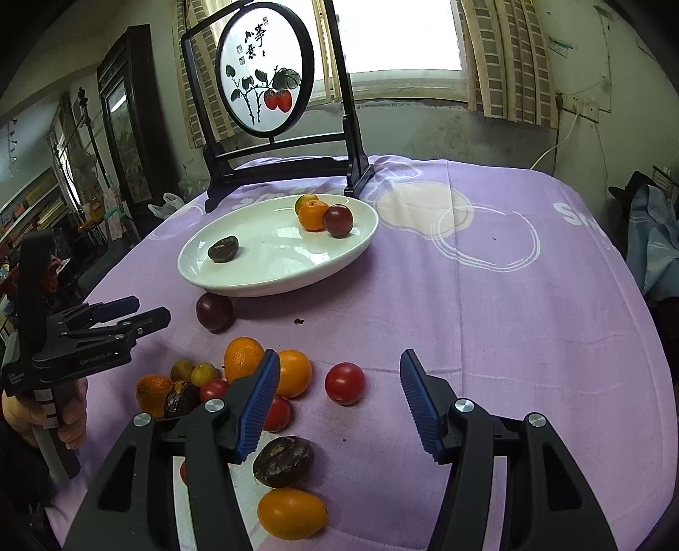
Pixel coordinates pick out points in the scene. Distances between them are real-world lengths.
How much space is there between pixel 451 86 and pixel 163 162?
1.582 metres

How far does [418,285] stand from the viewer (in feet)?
0.840

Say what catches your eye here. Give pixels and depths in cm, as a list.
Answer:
- round painted screen (270, 126): 42.2 cm
- white plate (270, 284): 21.5 cm
- brown fruit (284, 460): 12.7 cm

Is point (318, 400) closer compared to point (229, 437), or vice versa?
point (229, 437)

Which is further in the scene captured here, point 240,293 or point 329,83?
point 329,83

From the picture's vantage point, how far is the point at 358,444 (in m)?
0.156

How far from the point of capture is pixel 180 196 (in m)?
1.370

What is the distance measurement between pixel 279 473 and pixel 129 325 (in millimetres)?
149

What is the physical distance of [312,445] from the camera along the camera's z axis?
16.0cm

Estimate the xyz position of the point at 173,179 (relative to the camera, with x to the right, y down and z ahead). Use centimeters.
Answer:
(-106.3, -69.8, 131.6)

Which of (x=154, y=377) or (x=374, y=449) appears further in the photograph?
(x=154, y=377)

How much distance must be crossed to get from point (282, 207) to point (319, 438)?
344 mm

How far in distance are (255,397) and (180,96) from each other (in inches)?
56.63

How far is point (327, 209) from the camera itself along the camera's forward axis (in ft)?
1.086

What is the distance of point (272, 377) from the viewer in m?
0.108

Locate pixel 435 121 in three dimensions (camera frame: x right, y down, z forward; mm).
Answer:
(364, -640, 806)

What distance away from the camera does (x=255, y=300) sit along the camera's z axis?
0.911ft

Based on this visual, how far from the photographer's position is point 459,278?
0.248m
